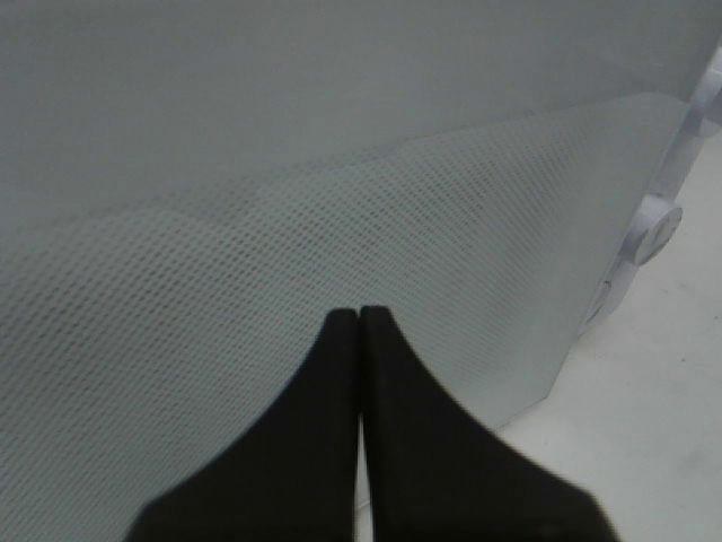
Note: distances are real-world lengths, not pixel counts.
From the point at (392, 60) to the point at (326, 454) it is 0.10 meters.
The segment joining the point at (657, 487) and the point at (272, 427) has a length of 0.30 meters.
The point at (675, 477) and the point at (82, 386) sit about 0.30 meters from each other.
